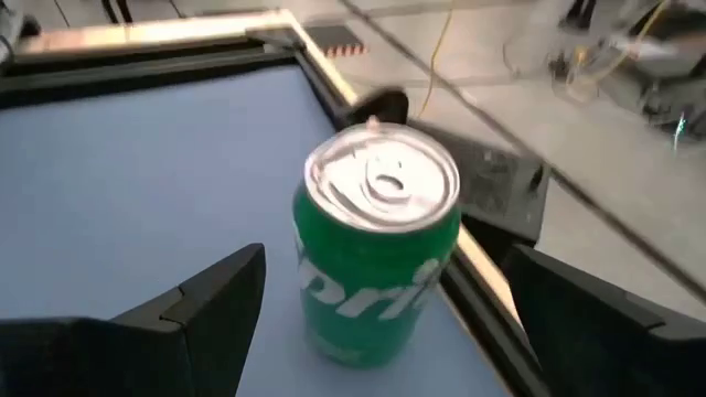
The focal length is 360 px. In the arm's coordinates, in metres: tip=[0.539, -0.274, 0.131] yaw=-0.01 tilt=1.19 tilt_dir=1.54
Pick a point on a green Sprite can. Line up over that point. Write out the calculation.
Green Sprite can: pixel (376, 210)
Spot straight below the gripper: (363, 396)
Gap right in the image ~ -0.005 m, ignoring height (the point only appears right of the landing spot because of the viewpoint)
Gap up in the image ~ 0.015 m
Image right, in the arm's axes = (cos(yaw), sin(yaw)) = (cos(-0.01), sin(-0.01)) = (1.000, -0.010)
Image up, in the arm's axes = (-sin(yaw), cos(yaw)) = (0.010, 1.000)
Move = gap right * image right + gap up * image up = -0.005 * (1.000, -0.010) + 0.015 * (0.010, 1.000) = (-0.005, 0.015) m
Goal = tip + move = (0.539, -0.274) + (-0.005, 0.015) = (0.534, -0.259) m
Length of the move = sqrt((-0.005)**2 + 0.015**2) = 0.016 m
Lined up already (within 0.02 m)? 0.016 < 0.02, so yes
